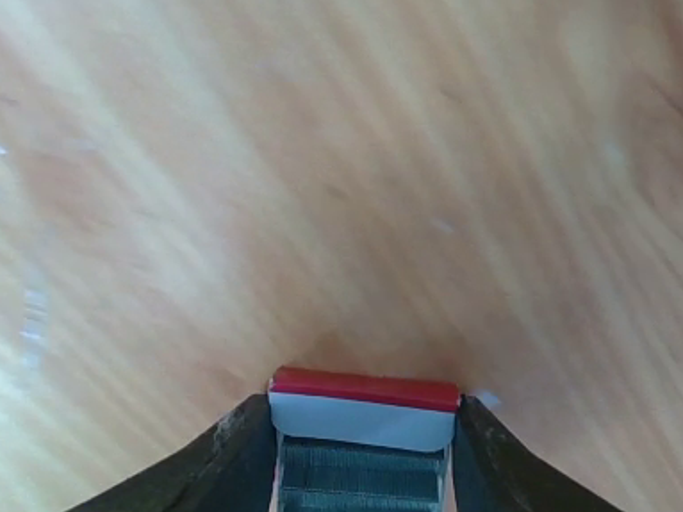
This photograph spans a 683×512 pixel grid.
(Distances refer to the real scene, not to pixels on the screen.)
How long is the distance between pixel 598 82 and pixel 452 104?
0.96 inches

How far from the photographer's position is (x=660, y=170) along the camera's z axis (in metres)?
0.12

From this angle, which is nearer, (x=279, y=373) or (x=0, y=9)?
(x=0, y=9)

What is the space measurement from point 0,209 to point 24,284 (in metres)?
0.02

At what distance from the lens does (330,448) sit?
0.14 m

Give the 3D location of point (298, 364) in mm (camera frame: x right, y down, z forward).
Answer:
(-9, 23, 145)

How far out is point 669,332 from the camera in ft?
0.44

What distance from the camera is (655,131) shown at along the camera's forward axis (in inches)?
4.64

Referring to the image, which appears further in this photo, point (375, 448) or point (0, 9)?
point (375, 448)

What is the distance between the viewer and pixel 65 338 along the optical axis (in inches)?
5.78

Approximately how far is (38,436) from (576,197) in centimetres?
12.8

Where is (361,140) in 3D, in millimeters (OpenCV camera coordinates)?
(4, -20, 123)

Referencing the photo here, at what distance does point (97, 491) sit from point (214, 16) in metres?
0.11

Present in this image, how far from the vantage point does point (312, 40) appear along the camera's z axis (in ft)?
0.38

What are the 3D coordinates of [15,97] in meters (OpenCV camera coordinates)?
(-0.055, -0.027, 0.125)

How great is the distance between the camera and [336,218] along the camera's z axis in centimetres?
13.0

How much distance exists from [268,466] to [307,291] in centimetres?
3.6

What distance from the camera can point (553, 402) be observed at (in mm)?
145

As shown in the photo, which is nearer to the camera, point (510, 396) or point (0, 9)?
point (0, 9)

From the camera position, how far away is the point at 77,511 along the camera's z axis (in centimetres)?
8.6
